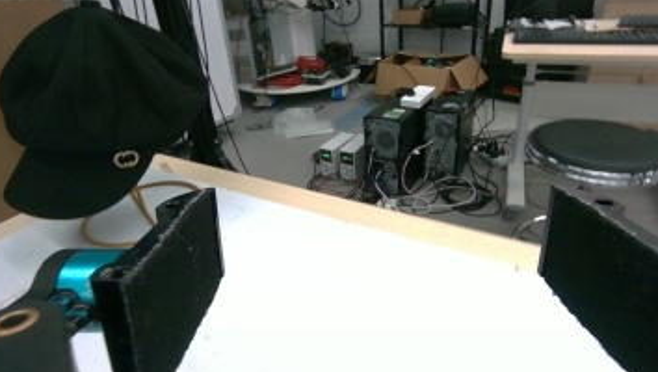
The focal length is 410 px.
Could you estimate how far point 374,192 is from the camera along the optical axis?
176.4 centimetres

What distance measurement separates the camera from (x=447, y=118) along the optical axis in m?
1.69

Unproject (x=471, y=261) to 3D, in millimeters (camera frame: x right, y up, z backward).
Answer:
(150, -79, -422)

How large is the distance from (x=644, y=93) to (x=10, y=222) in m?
1.95

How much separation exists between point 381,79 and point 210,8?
1.14 m

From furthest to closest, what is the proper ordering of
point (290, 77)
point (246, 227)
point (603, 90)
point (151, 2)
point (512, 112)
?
point (290, 77)
point (512, 112)
point (603, 90)
point (151, 2)
point (246, 227)

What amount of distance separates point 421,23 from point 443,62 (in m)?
0.53

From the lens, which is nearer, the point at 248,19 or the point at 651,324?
the point at 651,324

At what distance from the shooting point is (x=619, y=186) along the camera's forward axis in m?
0.89

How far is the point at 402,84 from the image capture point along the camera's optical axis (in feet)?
8.65

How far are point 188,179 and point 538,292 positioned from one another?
1.676 feet

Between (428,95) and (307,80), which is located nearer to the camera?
(428,95)

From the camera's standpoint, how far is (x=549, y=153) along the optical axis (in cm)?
96.6

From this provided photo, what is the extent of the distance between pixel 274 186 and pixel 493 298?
0.35 meters

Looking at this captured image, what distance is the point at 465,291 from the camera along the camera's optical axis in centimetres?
38.6

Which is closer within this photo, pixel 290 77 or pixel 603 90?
pixel 603 90

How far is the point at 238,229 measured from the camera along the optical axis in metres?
0.51

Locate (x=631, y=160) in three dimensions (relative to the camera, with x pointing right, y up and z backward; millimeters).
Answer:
(682, 57, -889)

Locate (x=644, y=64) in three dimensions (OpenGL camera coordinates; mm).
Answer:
(878, 340, -1098)

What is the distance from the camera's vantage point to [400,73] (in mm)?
2609

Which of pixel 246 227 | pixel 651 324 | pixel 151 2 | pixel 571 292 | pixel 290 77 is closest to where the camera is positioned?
pixel 651 324

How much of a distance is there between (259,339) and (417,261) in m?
0.18

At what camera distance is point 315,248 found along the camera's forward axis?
465mm
